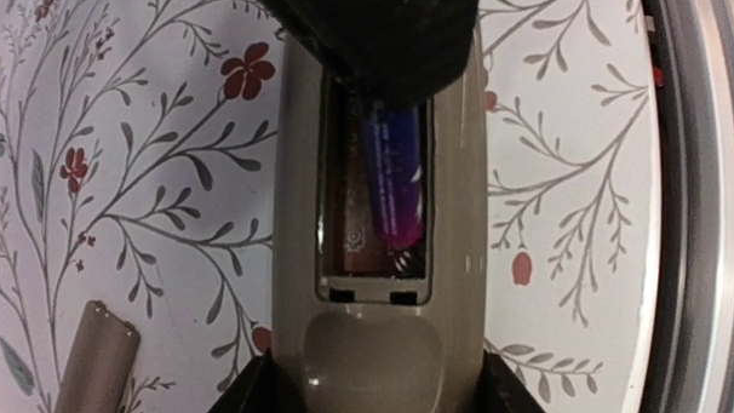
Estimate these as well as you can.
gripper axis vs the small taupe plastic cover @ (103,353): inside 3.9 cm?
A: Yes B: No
B: No
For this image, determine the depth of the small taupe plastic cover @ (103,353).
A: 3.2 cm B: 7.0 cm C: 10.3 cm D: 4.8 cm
C: 10.3 cm
